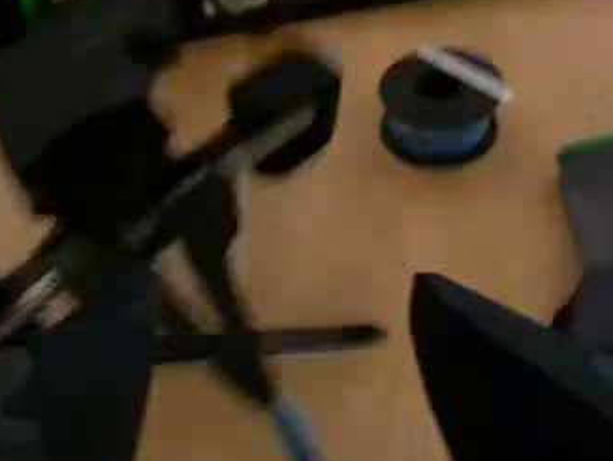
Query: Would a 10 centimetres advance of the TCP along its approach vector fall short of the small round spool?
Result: Yes
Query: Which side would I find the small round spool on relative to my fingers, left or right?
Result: Right
